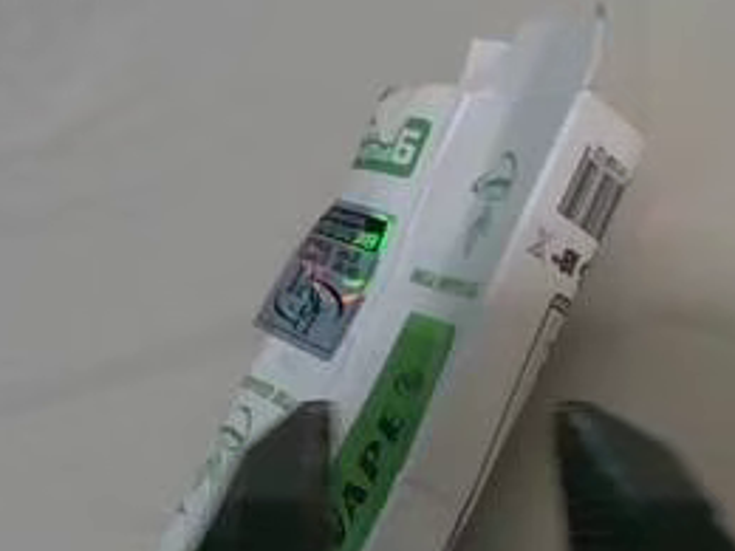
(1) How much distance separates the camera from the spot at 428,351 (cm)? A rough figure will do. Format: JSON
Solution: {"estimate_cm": 14}
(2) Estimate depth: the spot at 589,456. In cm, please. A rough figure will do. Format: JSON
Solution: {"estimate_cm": 10}
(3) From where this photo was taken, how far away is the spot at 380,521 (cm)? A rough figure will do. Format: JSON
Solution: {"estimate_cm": 13}
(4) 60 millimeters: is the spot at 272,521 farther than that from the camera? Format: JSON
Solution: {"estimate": true}
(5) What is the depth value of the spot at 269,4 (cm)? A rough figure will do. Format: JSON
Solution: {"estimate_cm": 24}
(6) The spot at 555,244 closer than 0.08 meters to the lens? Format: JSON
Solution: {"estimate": false}
